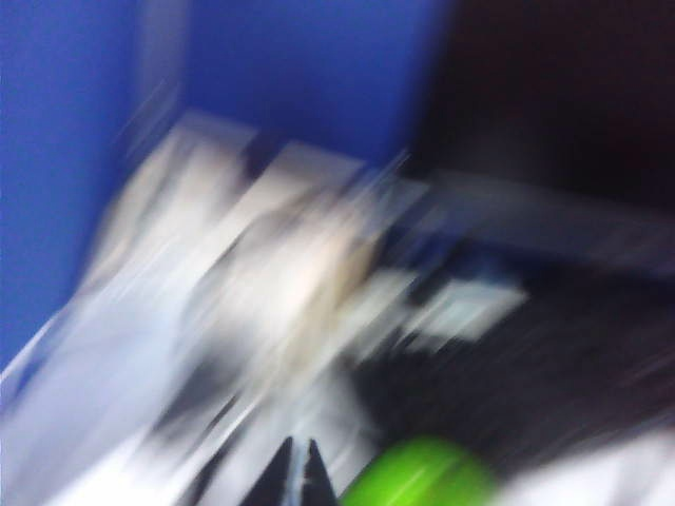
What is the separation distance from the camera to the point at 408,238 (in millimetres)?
444

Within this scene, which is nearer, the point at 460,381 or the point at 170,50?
the point at 460,381

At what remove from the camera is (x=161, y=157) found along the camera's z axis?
1.697 ft

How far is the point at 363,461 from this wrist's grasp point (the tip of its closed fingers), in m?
0.257

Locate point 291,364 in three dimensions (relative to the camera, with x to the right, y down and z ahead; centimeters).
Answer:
(-4.3, 8.7, 37.7)

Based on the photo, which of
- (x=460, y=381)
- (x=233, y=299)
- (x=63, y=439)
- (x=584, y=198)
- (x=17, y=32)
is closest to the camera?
(x=17, y=32)

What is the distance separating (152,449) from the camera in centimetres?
30.3

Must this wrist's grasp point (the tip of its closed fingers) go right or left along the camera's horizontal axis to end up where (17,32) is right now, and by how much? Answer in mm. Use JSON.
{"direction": "left", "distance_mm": 159}

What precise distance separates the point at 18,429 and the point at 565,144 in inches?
17.75

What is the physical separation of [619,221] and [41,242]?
1.590ft

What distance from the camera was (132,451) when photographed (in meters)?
0.281

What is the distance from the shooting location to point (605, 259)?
47.4 cm

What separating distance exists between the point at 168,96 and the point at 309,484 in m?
0.511

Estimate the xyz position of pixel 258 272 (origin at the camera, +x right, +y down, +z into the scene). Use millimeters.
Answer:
(-70, 14, 380)

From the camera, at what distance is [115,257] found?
1.284ft

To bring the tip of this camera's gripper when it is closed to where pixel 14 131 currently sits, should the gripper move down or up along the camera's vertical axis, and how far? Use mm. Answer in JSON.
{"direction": "up", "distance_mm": 104}

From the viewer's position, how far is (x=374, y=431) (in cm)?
34.4

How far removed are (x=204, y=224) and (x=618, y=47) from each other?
0.364 metres

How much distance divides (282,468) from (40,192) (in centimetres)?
29.7

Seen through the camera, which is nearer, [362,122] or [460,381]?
[460,381]

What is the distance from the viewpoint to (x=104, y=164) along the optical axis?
42.1 cm

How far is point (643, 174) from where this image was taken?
17.26 inches

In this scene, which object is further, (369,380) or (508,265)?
(508,265)

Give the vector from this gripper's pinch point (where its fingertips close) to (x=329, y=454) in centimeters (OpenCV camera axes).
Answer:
(-0.3, 10.5, 24.8)

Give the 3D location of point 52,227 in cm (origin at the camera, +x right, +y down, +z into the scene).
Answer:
(-20.4, -1.9, 33.4)

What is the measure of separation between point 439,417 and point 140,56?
433mm

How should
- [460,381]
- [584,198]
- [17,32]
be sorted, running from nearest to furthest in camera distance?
[17,32] → [460,381] → [584,198]
